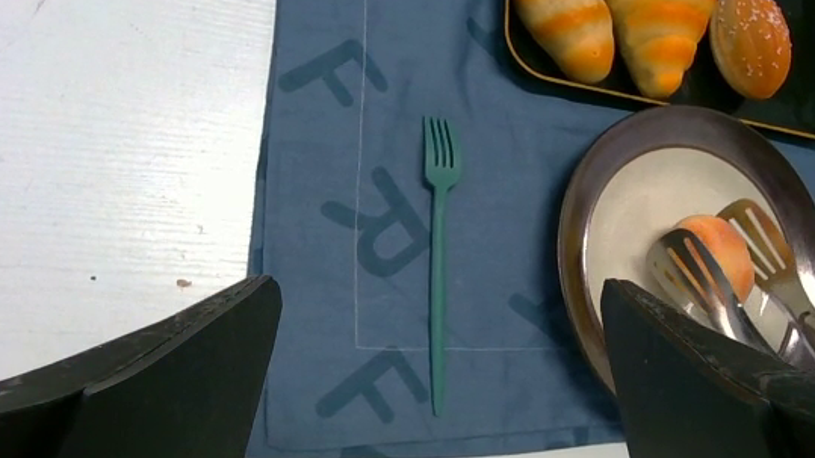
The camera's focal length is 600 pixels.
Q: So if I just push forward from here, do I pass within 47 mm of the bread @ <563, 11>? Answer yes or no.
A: no
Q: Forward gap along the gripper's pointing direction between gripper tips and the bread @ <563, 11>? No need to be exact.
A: approx. 26 cm
